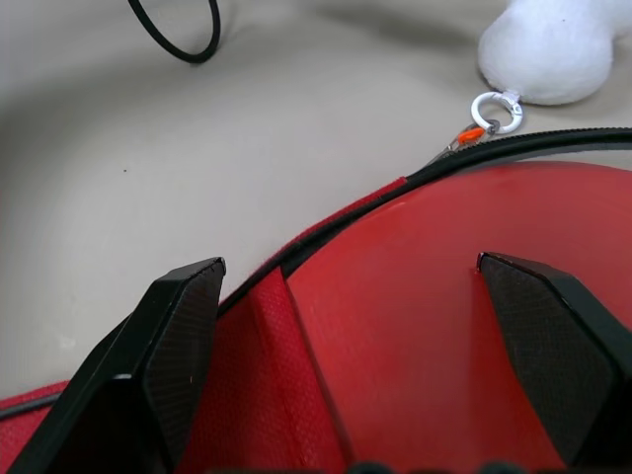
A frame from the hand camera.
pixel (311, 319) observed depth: 101 mm.
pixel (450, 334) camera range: 96 mm.
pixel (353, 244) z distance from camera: 111 mm.
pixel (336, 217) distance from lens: 135 mm.
